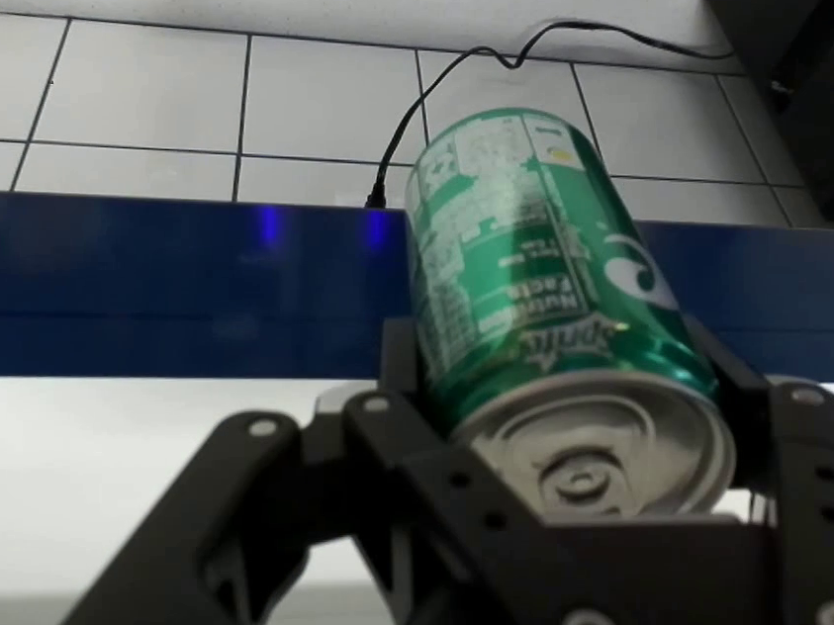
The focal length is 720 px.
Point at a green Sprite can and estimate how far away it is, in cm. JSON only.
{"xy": [567, 373], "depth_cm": 12.4}
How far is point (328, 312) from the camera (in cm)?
24.3
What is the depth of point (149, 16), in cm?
83.6
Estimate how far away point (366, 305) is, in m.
0.25
